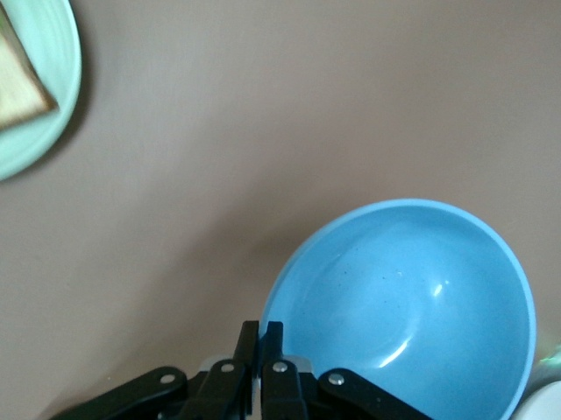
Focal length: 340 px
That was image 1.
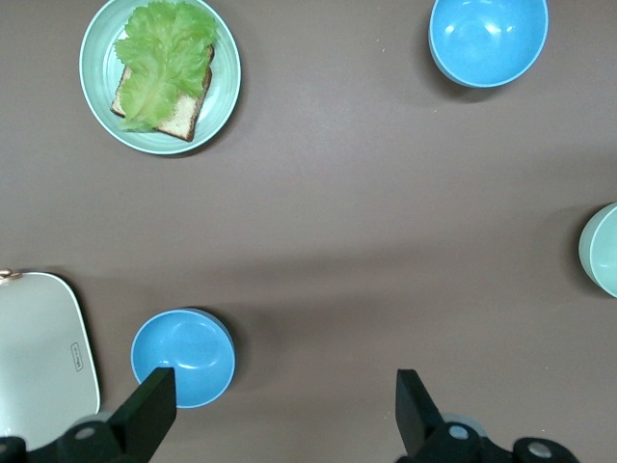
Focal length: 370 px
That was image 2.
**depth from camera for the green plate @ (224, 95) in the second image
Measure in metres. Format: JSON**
{"answer_m": 0.479}

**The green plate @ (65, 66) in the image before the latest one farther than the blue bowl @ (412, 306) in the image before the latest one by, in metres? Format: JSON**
{"answer_m": 0.055}

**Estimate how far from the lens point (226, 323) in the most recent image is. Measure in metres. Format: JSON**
{"answer_m": 0.534}

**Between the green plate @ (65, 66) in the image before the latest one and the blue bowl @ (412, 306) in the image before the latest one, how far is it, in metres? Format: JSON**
{"answer_m": 0.289}

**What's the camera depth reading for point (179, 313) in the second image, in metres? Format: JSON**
{"answer_m": 0.506}

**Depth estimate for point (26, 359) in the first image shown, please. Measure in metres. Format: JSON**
{"answer_m": 0.296}

